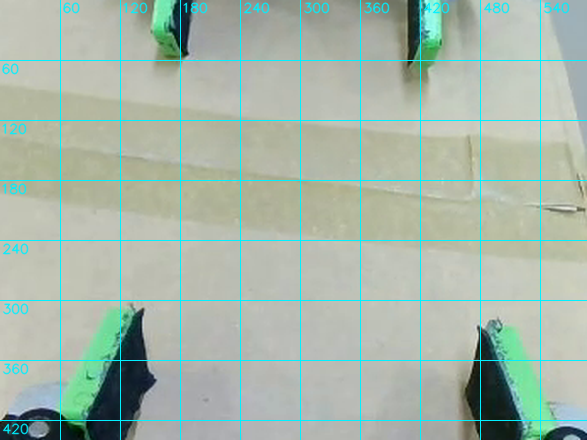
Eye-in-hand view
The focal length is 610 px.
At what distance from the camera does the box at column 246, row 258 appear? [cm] 16.8
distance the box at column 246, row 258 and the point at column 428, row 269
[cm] 5.2
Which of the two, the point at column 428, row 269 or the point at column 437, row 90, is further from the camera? point at column 437, row 90
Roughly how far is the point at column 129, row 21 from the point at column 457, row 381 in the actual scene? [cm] 17.0
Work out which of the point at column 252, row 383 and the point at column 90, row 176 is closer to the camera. point at column 252, row 383
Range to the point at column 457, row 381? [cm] 15.3
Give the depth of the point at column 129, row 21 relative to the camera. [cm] 21.9
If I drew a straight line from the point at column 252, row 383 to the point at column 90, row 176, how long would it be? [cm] 7.9
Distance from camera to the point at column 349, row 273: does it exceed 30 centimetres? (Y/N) N
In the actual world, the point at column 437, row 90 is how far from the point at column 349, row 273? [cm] 8.3
